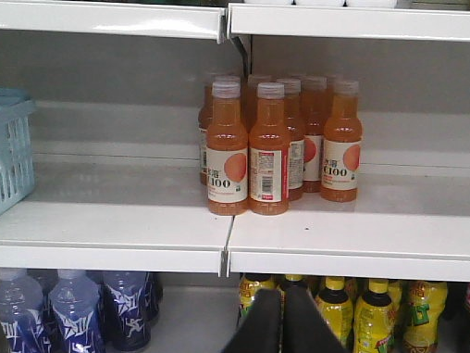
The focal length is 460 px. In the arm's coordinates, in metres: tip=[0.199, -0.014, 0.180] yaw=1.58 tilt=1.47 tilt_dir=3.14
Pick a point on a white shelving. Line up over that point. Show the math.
White shelving: at (248, 18)
Going straight down, the gripper lands: below the image
Offset right in the image: about -0.034 m
Offset up in the image: about 0.440 m
Image right, in the arm's axes = (cos(yaw), sin(yaw)) = (cos(1.58), sin(1.58)) = (-0.009, 1.000)
Image up, in the arm's axes = (-sin(yaw), cos(yaw)) = (-1.000, -0.009)
Move = offset right * image right + offset up * image up = -0.034 * (-0.009, 1.000) + 0.440 * (-1.000, -0.009) = (-0.440, -0.038) m
Target = tip + move = (0.199, -0.014) + (-0.440, -0.038) = (-0.241, -0.052) m
Distance to move = sqrt((-0.440)^2 + (-0.038)^2) = 0.442 m
Lined up before the move (within 0.02 m)? 0.442 >= 0.02, so no
